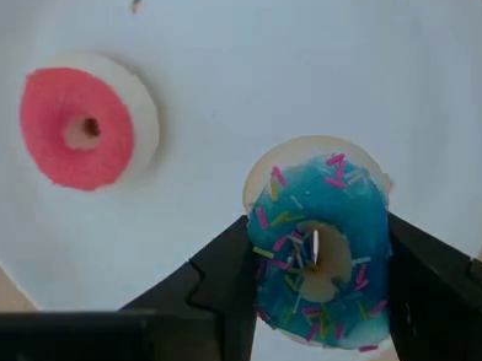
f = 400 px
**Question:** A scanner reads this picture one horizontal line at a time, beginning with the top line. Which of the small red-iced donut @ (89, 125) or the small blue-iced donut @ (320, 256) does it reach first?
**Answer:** the small red-iced donut

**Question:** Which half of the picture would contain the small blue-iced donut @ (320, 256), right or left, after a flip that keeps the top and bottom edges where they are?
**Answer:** left

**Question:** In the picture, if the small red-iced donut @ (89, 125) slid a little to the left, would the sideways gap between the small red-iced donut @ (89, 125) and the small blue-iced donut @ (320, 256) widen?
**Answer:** yes

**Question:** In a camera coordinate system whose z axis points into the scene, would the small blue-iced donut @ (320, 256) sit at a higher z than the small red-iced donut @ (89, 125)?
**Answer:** no

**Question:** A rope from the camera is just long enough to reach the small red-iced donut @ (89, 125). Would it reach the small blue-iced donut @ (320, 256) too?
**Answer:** yes

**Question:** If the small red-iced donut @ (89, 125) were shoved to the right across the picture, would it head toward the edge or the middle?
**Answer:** the middle

